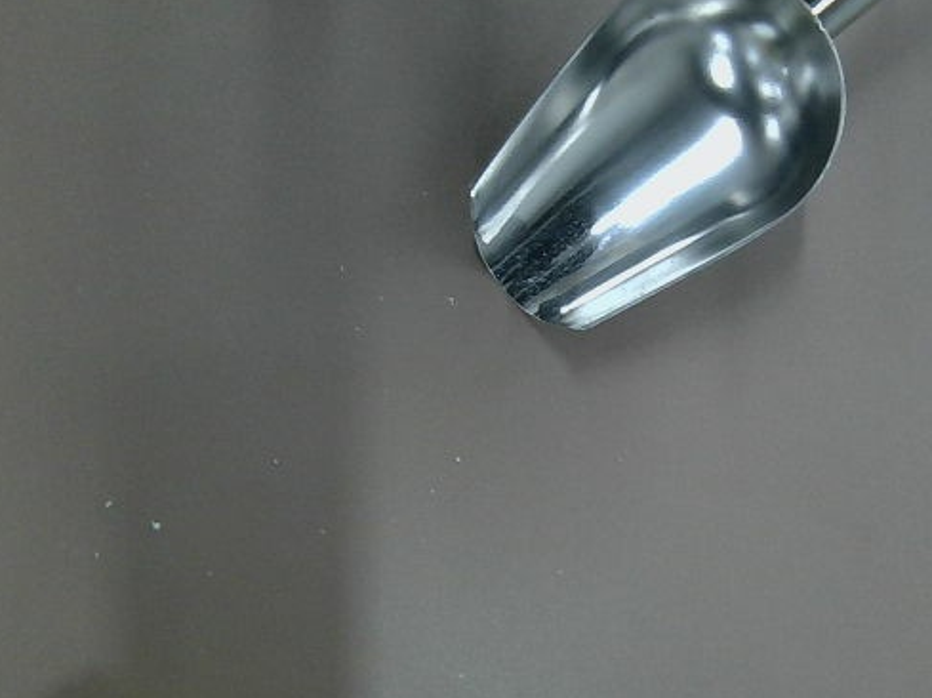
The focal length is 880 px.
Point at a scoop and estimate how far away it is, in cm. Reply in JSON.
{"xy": [654, 138], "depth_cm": 32.6}
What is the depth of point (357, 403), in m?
0.343
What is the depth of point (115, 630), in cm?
33.7
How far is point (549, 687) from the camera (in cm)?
35.2
